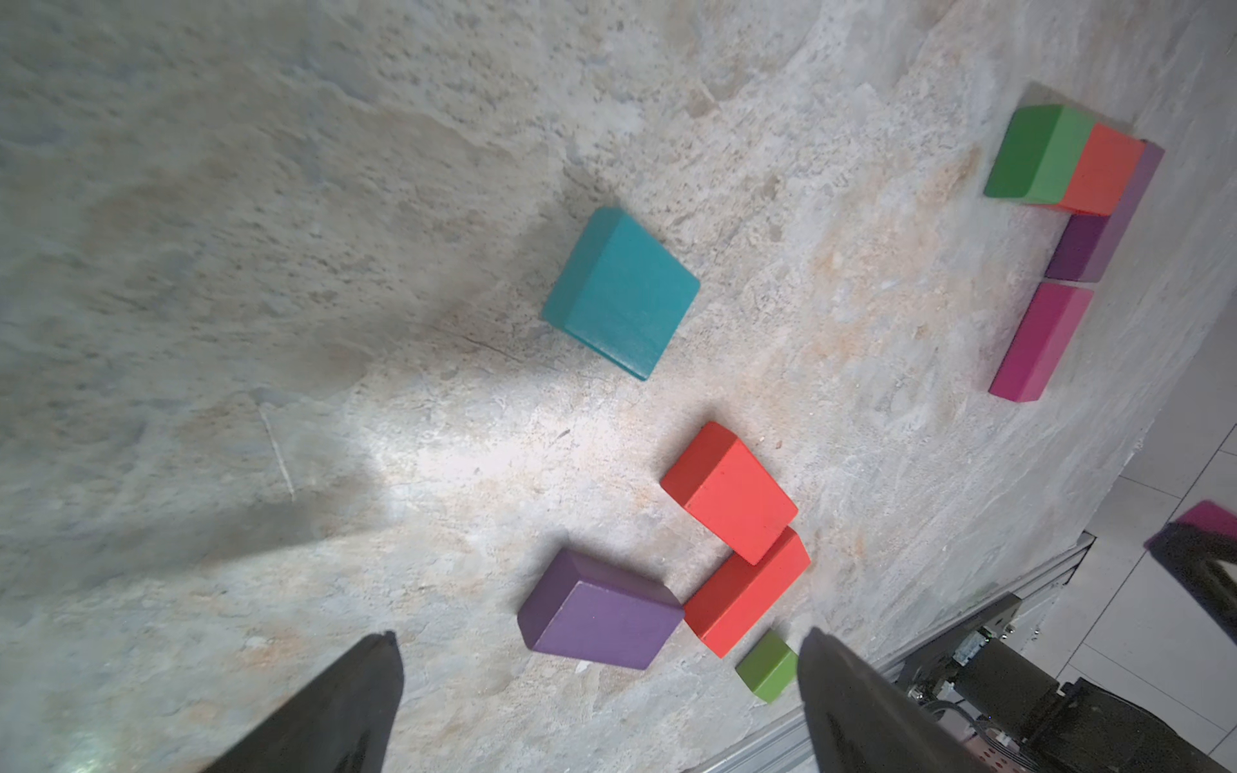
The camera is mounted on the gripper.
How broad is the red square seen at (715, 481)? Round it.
Around 1 inch, I'd say.
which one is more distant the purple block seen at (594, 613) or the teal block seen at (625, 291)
Looks like the purple block.
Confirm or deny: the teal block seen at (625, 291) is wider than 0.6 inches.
Yep
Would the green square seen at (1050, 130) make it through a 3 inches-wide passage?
Yep
